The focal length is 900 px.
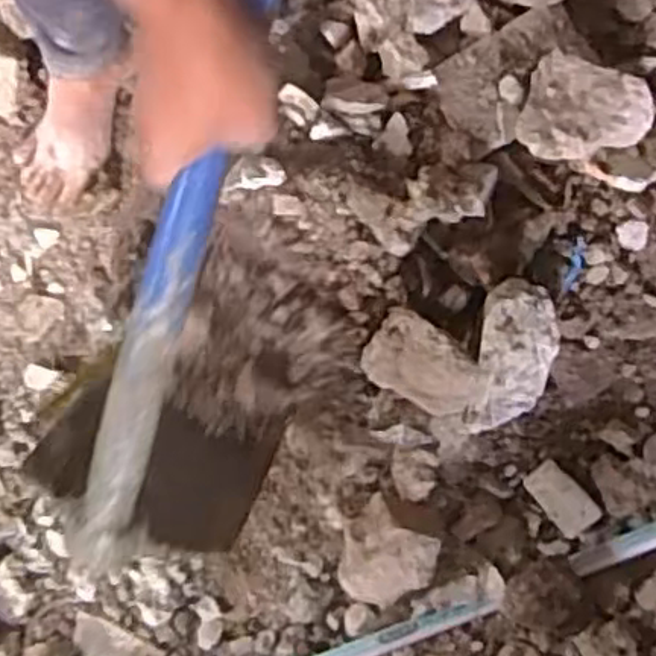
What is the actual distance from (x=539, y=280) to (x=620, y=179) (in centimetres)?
12.6

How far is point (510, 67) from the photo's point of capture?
85.6cm

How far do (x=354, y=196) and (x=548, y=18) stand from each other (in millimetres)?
272

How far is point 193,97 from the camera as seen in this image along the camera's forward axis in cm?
46.3

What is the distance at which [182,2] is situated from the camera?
42.4cm

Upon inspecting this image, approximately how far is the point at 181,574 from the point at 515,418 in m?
0.367

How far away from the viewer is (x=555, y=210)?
0.881 metres

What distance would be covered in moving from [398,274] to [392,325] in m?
0.064

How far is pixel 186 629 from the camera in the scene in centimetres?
91.5

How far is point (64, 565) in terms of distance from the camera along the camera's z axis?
938mm

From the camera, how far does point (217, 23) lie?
44.1 centimetres

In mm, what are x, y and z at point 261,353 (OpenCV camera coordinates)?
(-57, 20, 771)

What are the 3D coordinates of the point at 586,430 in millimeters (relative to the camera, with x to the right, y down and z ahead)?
(250, 98, 883)

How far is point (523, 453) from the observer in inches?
35.09

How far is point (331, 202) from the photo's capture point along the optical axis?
0.800 metres

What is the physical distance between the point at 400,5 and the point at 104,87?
0.299 meters

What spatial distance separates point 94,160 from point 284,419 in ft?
1.080

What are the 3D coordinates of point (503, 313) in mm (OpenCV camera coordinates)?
(154, -14, 799)
